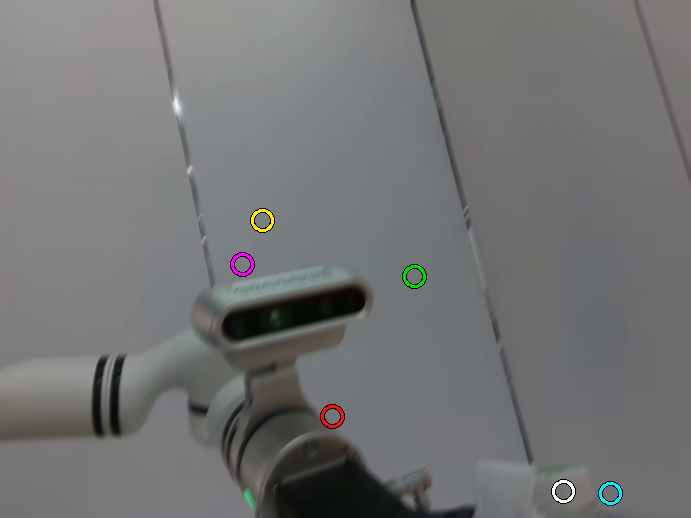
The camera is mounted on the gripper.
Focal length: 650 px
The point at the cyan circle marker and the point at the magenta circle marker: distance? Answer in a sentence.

A straight line from the point at the cyan circle marker to the point at the magenta circle marker would be 56.1cm long.

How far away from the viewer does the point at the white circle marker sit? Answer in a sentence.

The distance between the lens and the point at the white circle marker is 34.9cm.

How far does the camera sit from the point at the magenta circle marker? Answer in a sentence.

The distance between the lens and the point at the magenta circle marker is 89.7cm.

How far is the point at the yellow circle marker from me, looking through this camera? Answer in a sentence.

The point at the yellow circle marker sits 91.6cm from the camera.

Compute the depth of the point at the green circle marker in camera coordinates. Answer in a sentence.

From the look of it, the point at the green circle marker is 96.9cm from the camera.

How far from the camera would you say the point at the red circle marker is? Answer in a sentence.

The depth of the point at the red circle marker is 89.9cm.

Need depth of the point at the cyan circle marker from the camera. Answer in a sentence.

The camera sees the point at the cyan circle marker at a depth of 83.2cm.

